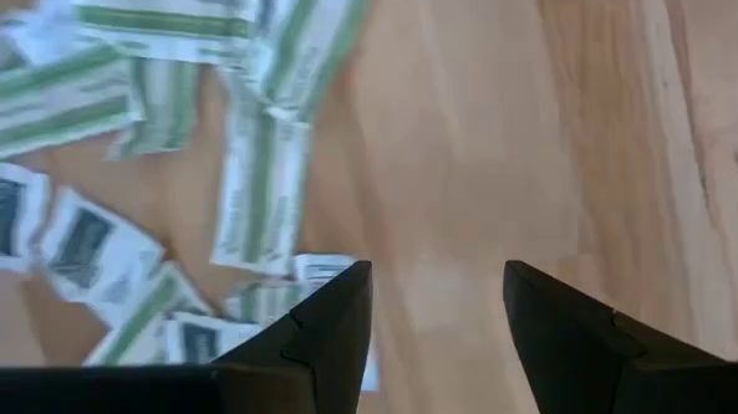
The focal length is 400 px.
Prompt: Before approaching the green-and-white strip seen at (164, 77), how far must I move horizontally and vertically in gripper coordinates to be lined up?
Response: It's 11.5 centimetres left and 4.7 centimetres up.

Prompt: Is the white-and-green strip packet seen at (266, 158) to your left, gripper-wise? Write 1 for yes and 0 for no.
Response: 1

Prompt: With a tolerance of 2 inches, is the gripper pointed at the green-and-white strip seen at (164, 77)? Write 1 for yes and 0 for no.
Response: 0

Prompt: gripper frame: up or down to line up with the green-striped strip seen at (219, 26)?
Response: Shift up.

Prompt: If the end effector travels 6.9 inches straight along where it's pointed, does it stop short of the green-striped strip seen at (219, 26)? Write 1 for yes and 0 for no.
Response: 0

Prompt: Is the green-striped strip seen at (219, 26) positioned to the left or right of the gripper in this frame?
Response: From what I can see, left.

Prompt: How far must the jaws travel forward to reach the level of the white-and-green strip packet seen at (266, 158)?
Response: 6.9 centimetres forward.

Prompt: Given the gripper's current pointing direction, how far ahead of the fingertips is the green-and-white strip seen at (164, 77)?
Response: Roughly 8.5 centimetres ahead of the tips.

